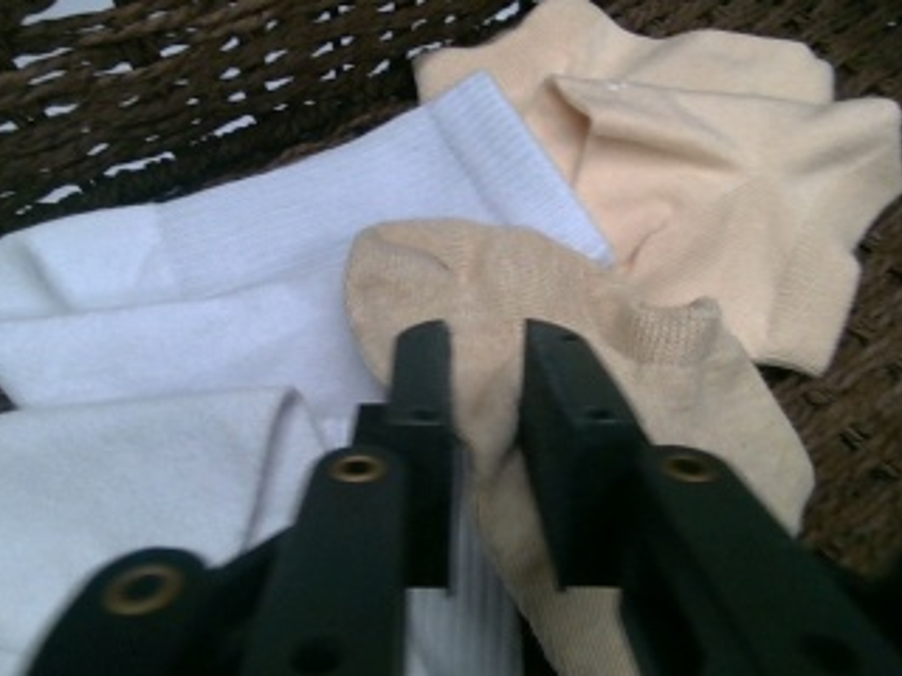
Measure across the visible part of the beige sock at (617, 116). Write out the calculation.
True size ≈ 11.8 cm
Opposite edges: (485, 45), (855, 244)
Size in the image = √((855 - 485)² + (244 - 45)²) = 420 px
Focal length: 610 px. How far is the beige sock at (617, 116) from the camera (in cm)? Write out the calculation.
Depth = focal length · true size / size in the image = 610 · 11.8 / 420 = 17.1 cm
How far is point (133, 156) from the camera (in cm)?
16.5
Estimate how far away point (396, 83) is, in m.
0.190
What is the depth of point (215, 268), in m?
0.155
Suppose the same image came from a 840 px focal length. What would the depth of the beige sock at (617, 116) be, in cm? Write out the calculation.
Depth = focal length · true size / size in the image = 840 · 11.8 / 420 = 23.6 cm
